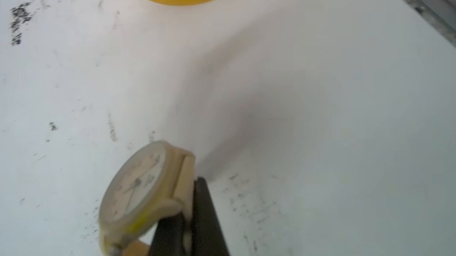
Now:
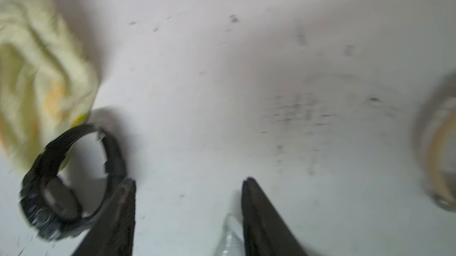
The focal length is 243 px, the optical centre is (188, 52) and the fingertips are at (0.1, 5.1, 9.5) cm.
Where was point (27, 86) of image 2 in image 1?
out of view
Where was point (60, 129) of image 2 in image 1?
out of view
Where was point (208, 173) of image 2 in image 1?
out of view
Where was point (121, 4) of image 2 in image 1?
out of view
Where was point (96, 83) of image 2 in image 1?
out of view
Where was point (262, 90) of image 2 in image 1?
[80, 204]
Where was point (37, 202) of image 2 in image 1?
out of view
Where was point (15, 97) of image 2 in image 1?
out of view
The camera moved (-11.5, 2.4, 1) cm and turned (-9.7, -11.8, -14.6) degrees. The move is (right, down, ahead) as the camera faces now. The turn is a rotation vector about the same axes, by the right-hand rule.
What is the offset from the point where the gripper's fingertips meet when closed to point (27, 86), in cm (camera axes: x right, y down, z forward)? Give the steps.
Match in image 1: out of view, so can't triangulate
Depth: about 22.4 cm
Right of the camera: about -14.9 cm
Down from the camera: about 2.9 cm
Offset = (right, down, depth) - fingertips = (-14.9, 2.9, 22.4) - (0.1, 5.1, 9.5) = (-15.0, -2.2, 12.9) cm
Between the fingers? no
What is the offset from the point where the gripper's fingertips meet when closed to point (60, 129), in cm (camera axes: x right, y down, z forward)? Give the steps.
Match in image 1: out of view, so can't triangulate
Depth: about 22.7 cm
Right of the camera: about -11.9 cm
Down from the camera: about 6.7 cm
Offset = (right, down, depth) - fingertips = (-11.9, 6.7, 22.7) - (0.1, 5.1, 9.5) = (-12.0, 1.6, 13.2) cm
Between the fingers? no
